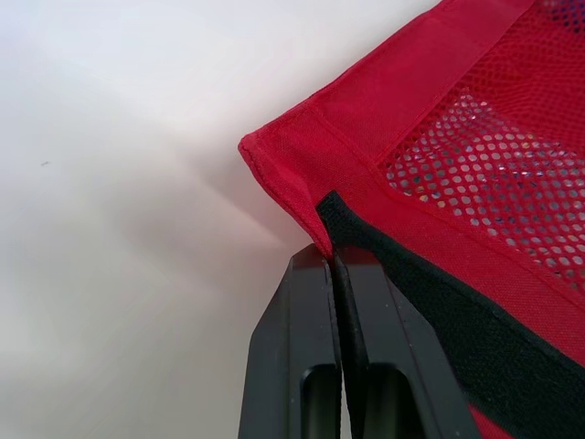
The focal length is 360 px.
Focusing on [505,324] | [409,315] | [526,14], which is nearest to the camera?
[409,315]

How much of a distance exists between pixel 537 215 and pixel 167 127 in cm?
12.5

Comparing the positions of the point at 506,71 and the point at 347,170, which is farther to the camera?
the point at 506,71

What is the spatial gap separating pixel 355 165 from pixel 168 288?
0.07 m

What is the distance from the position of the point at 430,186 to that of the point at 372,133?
25 millimetres

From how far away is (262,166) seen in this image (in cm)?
9.0

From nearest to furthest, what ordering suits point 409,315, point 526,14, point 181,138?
point 409,315, point 181,138, point 526,14

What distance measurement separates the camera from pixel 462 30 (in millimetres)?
145

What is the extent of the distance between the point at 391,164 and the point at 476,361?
0.199ft

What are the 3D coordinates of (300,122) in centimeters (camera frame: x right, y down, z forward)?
(0.2, -2.9, 10.5)

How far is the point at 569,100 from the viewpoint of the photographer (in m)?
0.14

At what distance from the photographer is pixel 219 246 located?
0.11m

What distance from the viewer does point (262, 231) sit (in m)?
0.11

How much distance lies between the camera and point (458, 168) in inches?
4.73

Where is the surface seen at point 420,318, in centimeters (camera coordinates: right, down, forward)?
(2.3, 1.8, 6.6)

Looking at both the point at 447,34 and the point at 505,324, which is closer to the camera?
the point at 505,324

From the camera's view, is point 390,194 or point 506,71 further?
point 506,71

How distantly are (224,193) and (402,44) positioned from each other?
0.287 feet

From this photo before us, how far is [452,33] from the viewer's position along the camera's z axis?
0.14 metres

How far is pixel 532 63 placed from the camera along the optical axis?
0.15 metres

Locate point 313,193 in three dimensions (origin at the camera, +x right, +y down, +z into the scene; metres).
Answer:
(0.005, -0.007, 0.101)

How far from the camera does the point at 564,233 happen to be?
11.3 centimetres

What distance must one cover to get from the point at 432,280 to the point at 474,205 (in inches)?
1.40
